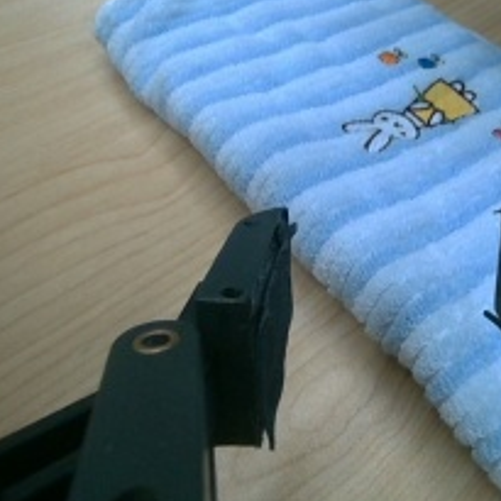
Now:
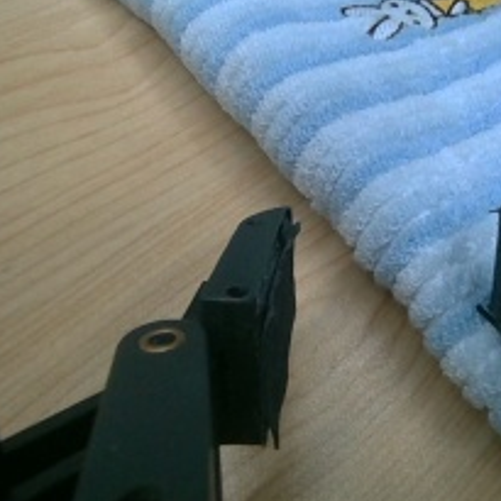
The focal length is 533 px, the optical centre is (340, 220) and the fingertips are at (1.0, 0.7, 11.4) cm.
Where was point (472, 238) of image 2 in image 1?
[458, 309]
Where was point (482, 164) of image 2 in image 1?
[459, 256]
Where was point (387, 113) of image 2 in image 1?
[383, 217]
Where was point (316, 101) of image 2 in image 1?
[328, 210]
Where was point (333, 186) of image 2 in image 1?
[345, 278]
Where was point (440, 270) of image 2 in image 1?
[430, 342]
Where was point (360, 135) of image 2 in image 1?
[364, 237]
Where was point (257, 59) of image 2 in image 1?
[280, 176]
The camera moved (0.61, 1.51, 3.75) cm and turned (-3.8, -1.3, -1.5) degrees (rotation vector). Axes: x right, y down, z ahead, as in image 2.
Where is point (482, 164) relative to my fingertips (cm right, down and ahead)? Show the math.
Same point in image 1: (459, 256)
Lens distortion: small
Without the rotation = (459, 256) rotated by (3.8, 1.3, 1.5) degrees = (471, 224)
Parallax in y = 224 - 164 = 60 px
Pixels from centre = 224 - 220 = 4 px
Depth = (focal length * move down - pixels from centre * move ahead) / parallax = (533 * 1.51 - 4 * 3.75) / 60 = (804.83 - 15) / 60 = 789.83 / 60 = 13.2 cm
Right of the camera = (x - centre x) * depth / focal length = (482 - 340) * 13.2 / 533 = 3.5 cm
Down from the camera = (y - centre y) * depth / focal length = (164 - 220) * 13.2 / 533 = -1.4 cm
Offset = (right, down, depth) - fingertips = (3.5, -1.4, 13.2) - (1.0, 0.7, 11.4) = (2.5, -2.1, 1.8) cm
Between the fingers? no
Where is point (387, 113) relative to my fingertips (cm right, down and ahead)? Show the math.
Same point in image 1: (383, 217)
Lens distortion: small
Without the rotation = (383, 217) rotated by (3.8, 1.3, 1.5) degrees = (396, 183)
Parallax in y = 183 - 113 = 70 px
Pixels from centre = 183 - 220 = -37 px
Depth = (focal length * move down - pixels from centre * move ahead) / parallax = (533 * 1.51 - (-37) * 3.75) / 70 = (804.83 - (-138.75)) / 70 = 943.58 / 70 = 13.5 cm
Right of the camera = (x - centre x) * depth / focal length = (387 - 340) * 13.5 / 533 = 1.2 cm
Down from the camera = (y - centre y) * depth / focal length = (113 - 220) * 13.5 / 533 = -2.7 cm
Offset = (right, down, depth) - fingertips = (1.2, -2.7, 13.5) - (1.0, 0.7, 11.4) = (0.2, -3.4, 2.1) cm
Between the fingers? no
